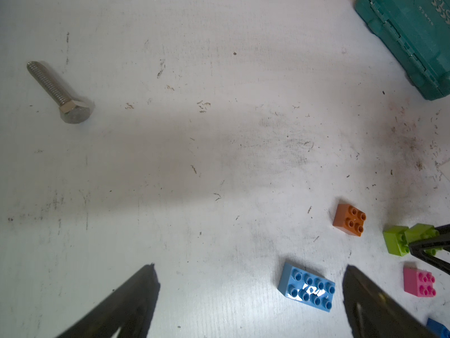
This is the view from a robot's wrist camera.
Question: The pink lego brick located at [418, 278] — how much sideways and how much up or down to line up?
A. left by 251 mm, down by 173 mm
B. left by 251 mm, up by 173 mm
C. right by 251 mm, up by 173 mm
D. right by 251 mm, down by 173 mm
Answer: D

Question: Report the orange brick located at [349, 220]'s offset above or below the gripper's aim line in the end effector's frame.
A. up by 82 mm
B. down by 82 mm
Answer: B

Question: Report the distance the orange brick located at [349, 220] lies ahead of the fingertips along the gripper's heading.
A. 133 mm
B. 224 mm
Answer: A

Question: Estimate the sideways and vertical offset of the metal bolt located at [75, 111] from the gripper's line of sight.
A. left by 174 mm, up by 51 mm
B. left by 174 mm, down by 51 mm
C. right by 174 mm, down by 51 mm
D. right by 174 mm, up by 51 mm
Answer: A

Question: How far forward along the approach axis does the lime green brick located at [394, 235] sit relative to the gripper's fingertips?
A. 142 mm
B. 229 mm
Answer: A

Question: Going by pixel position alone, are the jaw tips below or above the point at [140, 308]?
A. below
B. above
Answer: B

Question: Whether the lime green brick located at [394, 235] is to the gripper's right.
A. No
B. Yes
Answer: B

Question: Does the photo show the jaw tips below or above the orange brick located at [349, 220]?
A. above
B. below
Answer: B

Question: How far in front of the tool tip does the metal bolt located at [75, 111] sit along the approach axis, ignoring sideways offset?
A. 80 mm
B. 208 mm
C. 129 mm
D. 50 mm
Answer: C

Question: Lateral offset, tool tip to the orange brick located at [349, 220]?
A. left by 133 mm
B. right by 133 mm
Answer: B

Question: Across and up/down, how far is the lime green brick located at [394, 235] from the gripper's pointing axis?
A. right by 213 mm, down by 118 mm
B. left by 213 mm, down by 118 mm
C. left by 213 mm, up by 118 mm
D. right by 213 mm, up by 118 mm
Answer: A

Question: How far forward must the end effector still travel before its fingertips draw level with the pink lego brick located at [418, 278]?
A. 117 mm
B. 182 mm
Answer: A

